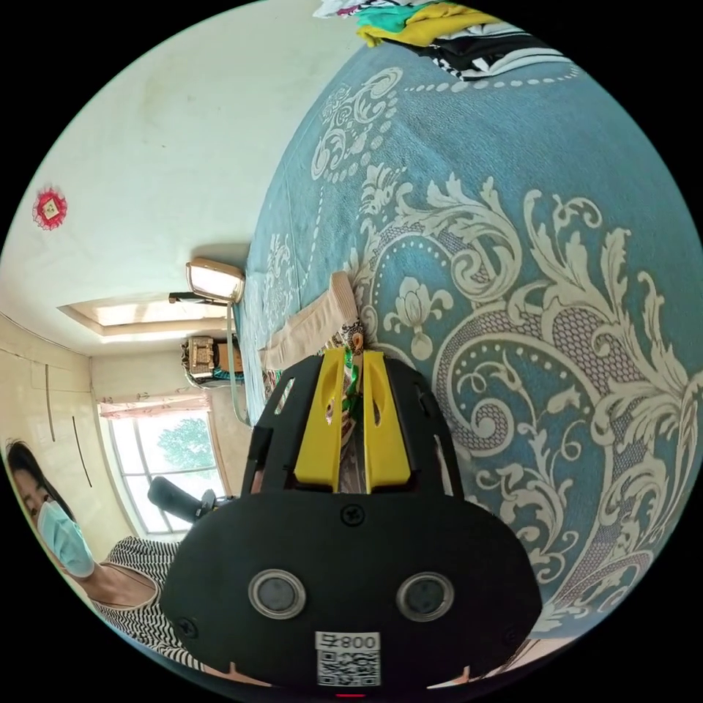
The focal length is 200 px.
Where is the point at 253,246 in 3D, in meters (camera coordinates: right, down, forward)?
(-0.594, -0.651, 1.027)

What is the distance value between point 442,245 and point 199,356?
3.695 meters

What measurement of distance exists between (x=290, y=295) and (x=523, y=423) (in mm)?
528

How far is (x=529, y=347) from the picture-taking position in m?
0.102

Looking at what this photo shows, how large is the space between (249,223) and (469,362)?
51.83 inches

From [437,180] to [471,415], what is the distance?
20.9 cm

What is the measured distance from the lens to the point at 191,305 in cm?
201.1

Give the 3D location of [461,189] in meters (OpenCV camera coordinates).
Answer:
(0.090, -0.139, 0.123)

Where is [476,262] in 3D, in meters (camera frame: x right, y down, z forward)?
(0.090, -0.070, 0.127)

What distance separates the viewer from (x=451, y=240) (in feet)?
0.460

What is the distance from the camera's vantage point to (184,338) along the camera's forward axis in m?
2.802

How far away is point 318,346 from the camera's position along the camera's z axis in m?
0.338

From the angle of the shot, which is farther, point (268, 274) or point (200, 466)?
point (200, 466)

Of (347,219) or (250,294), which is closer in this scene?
(347,219)

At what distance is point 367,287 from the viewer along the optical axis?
9.38 inches

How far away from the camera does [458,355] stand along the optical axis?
151mm

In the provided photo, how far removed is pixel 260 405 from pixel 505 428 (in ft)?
3.739

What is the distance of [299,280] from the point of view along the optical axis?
17.38 inches

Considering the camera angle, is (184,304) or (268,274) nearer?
(268,274)

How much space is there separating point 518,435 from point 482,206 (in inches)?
6.67

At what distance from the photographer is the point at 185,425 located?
10.964 feet

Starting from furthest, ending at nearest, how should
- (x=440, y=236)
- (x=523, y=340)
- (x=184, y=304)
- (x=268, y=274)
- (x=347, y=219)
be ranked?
(x=184, y=304) → (x=268, y=274) → (x=347, y=219) → (x=440, y=236) → (x=523, y=340)

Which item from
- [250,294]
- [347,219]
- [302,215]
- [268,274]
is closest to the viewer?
[347,219]
